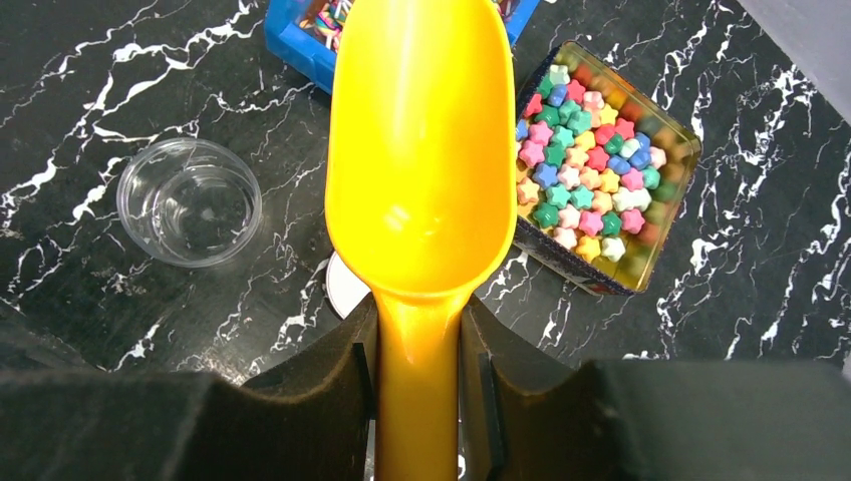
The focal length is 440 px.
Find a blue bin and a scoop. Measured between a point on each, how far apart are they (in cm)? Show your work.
Blue bin: pixel (293, 45), depth: about 30.7 cm
Scoop: pixel (420, 207), depth: about 15.4 cm
Difference across the image: about 15.8 cm
Depth difference = 30.7 - 15.4 = 15.3 cm
Straight-line distance = sqrt(difference across the image^2 + depth difference^2) = sqrt(15.8^2 + 15.3^2) = 22.0 cm
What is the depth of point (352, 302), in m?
0.350
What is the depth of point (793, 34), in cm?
50.9
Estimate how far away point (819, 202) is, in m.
0.515
